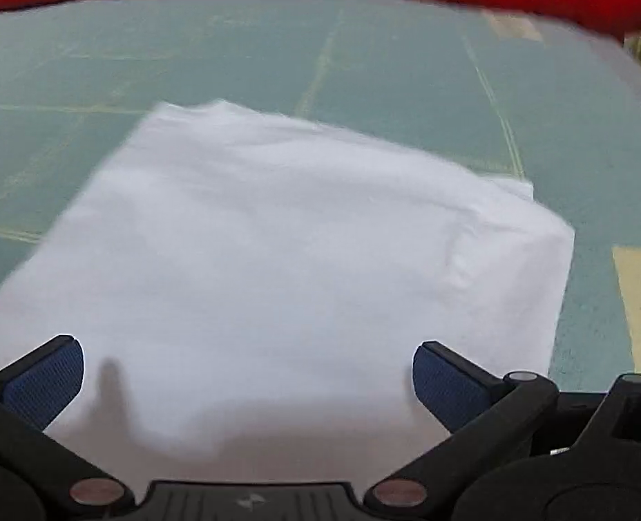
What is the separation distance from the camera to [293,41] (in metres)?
0.50

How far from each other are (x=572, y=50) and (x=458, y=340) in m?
0.56

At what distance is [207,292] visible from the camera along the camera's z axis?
0.671 feet

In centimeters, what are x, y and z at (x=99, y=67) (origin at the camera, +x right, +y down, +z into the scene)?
(-21.1, -18.6, 44.0)

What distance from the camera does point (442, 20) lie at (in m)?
0.61

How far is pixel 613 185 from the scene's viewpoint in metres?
0.33

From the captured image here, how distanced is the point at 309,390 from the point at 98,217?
0.14 m

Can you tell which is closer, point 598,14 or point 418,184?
point 418,184

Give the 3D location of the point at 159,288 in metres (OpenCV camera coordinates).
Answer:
(-0.066, 0.012, 0.205)

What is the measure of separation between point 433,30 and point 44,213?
1.628 feet

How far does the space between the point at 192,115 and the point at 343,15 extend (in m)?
0.37

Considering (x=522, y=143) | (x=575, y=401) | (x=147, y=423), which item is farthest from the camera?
(x=522, y=143)

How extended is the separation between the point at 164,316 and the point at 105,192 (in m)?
0.09

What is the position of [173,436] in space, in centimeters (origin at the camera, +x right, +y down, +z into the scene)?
(-4.7, 5.9, 15.9)

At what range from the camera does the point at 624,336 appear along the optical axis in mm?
220

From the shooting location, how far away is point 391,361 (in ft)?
0.62

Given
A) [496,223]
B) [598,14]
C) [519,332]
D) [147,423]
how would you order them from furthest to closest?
[598,14]
[496,223]
[519,332]
[147,423]

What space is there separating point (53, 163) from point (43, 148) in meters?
0.03

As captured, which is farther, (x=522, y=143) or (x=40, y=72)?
(x=40, y=72)

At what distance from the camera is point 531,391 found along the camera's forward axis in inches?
3.58

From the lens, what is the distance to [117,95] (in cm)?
38.6

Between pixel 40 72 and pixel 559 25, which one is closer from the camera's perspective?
pixel 40 72

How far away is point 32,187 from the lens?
0.28 metres
